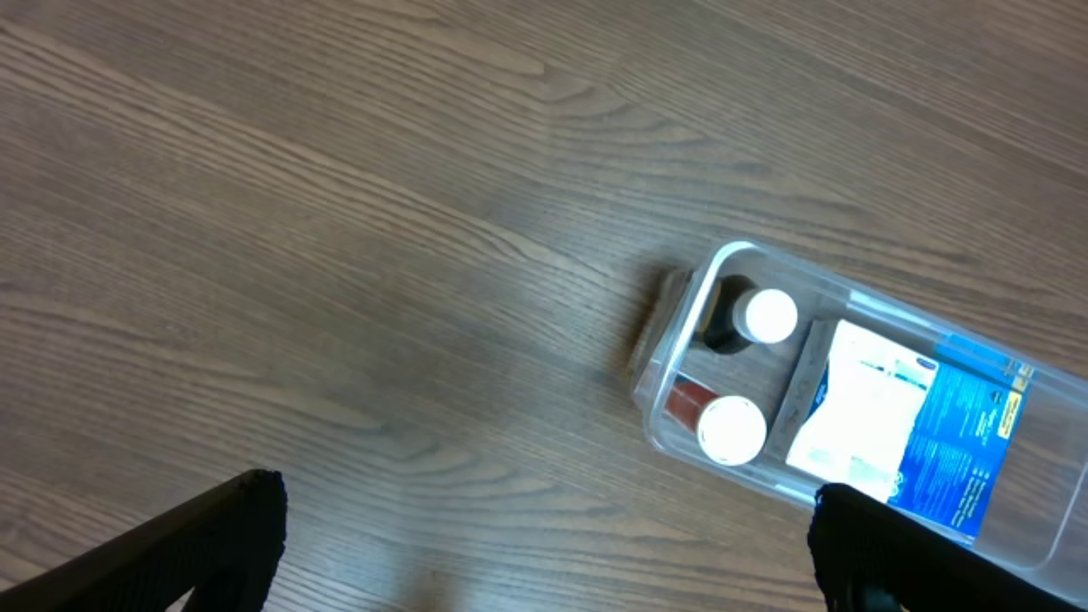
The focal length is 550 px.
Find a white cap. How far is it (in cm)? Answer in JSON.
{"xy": [731, 427], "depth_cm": 27.1}
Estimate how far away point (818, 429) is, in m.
0.379
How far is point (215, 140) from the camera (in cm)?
38.0
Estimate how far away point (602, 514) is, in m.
0.410
